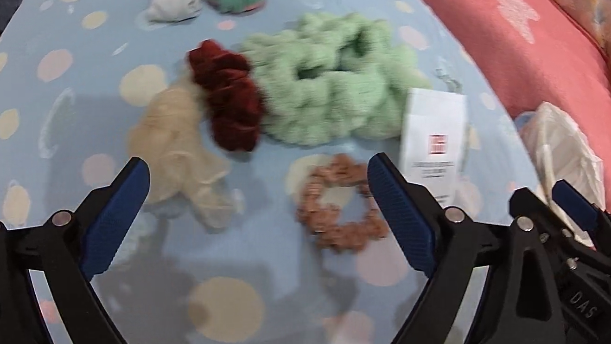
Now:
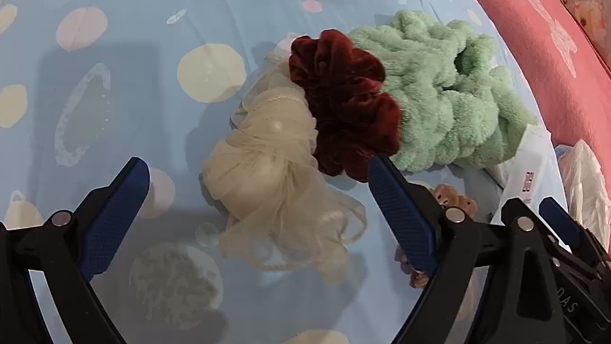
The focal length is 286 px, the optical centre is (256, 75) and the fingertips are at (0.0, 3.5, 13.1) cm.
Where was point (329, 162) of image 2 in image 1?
[223, 139]
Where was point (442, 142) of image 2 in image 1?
[326, 115]
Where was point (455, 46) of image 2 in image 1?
[340, 34]
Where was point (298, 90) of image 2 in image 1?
[194, 88]
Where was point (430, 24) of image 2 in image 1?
[326, 20]
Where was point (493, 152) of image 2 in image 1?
[387, 119]
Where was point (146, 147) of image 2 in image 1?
[101, 143]
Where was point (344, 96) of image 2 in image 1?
[215, 86]
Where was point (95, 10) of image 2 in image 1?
[63, 51]
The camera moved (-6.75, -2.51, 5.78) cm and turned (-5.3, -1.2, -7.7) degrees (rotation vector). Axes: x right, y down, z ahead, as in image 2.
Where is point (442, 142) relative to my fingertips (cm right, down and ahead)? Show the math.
In image 1: (326, 115)
Lens distortion: too large to triangulate
Depth by eye ≈ 15.5 cm
Right of the camera ≈ 12.3 cm
Down from the camera ≈ 4.4 cm
From the fingertips = (right, down, depth) - fingertips = (12.3, 4.4, 15.5) - (0.0, 3.5, 13.1) = (12.3, 0.9, 2.4) cm
Between the fingers? no
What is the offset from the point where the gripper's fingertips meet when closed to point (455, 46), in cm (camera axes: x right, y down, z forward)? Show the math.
In image 1: (340, 34)
Lens distortion: too large to triangulate
Depth by eye ≈ 17.8 cm
Right of the camera ≈ 15.1 cm
Down from the camera ≈ -2.2 cm
From the fingertips = (right, down, depth) - fingertips = (15.1, -2.2, 17.8) - (0.0, 3.5, 13.1) = (15.1, -5.7, 4.7) cm
Between the fingers? no
